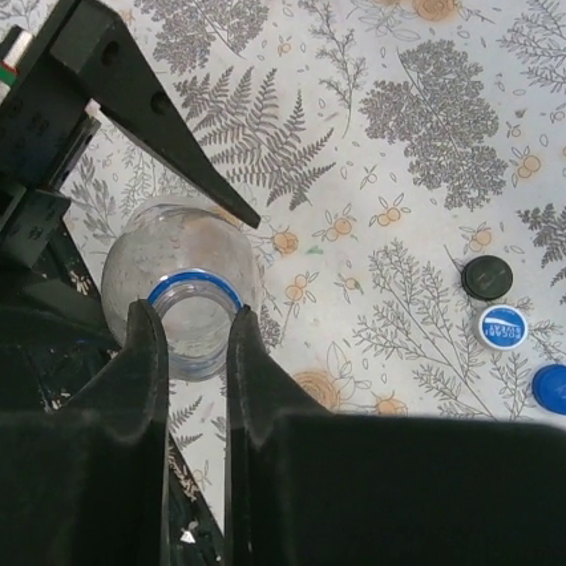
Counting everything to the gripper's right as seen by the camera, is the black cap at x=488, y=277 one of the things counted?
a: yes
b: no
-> a
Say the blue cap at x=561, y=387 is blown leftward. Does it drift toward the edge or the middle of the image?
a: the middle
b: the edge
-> a
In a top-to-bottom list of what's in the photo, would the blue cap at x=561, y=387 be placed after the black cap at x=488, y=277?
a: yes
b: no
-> a
